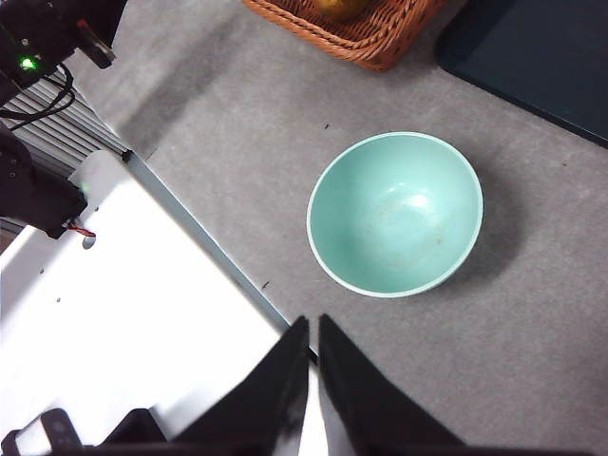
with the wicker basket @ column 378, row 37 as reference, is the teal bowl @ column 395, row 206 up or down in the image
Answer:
Down.
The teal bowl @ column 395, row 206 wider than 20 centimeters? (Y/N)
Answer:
N.
